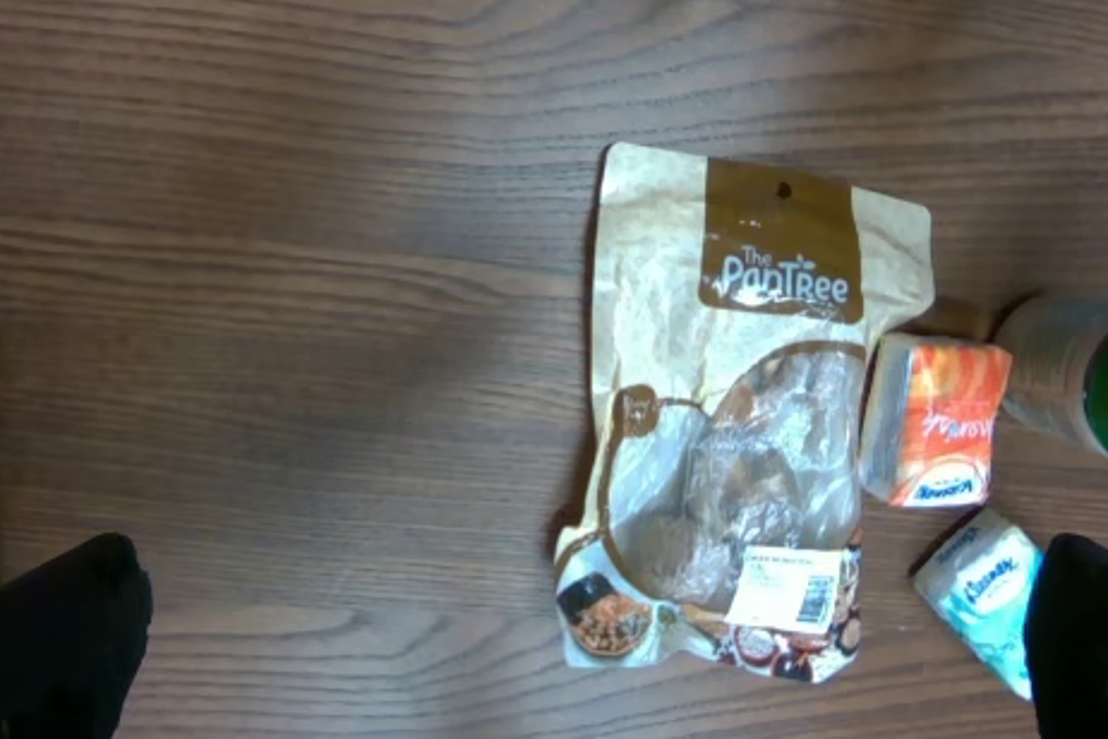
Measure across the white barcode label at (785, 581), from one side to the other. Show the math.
Actual size ≈ 3.5 cm
Edges: (779, 629), (789, 551)
Size in pixels = √((789 - 779)² + (629 - 551)²) = 79 px
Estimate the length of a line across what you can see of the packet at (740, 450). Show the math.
Actual size ≈ 21.4 cm
Edges: (715, 659), (775, 168)
Size in pixels = √((775 - 715)² + (659 - 168)²) = 495 px
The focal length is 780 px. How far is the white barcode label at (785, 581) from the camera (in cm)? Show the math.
Depth = focal length × actual size / size in pixels = 780 × 3.5 / 79 = 34.6 cm
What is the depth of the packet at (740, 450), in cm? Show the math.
Depth = focal length × actual size / size in pixels = 780 × 21.4 / 495 = 33.7 cm
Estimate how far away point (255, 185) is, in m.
0.32
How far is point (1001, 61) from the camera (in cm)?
34.8
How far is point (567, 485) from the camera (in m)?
0.35
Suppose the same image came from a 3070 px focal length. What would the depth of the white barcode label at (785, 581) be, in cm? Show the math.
Depth = focal length × actual size / size in pixels = 3070 × 3.5 / 79 = 136.0 cm
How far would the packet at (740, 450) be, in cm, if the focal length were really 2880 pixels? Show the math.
Depth = focal length × actual size / size in pixels = 2880 × 21.4 / 495 = 124.5 cm
